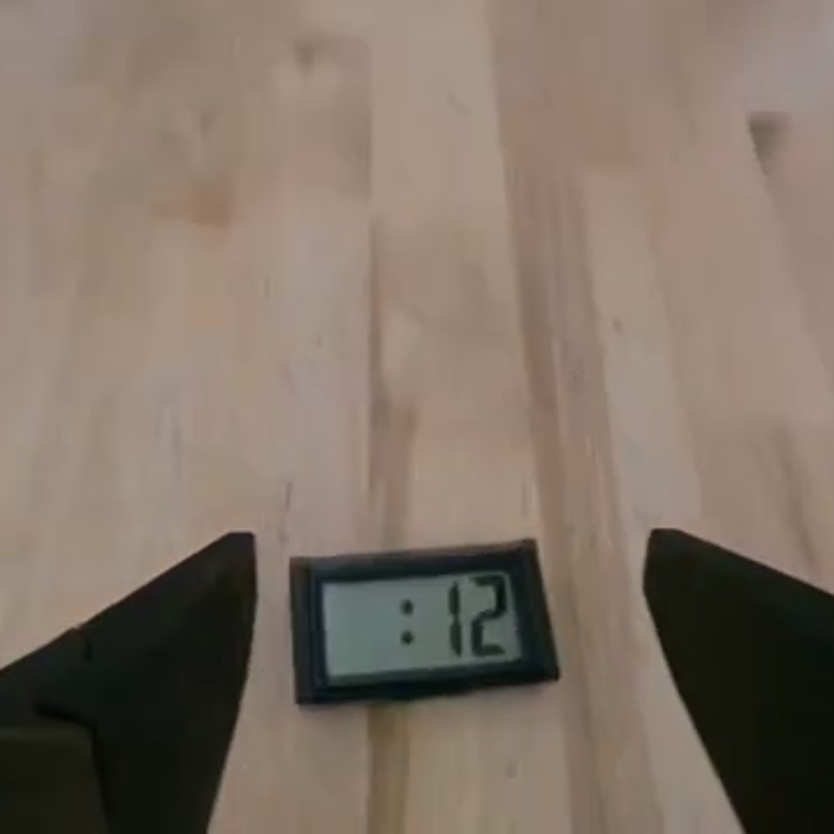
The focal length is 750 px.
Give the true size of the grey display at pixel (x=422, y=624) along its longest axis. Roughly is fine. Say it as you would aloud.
Two inches.

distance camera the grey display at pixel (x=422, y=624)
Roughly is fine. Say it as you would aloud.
Seven inches.

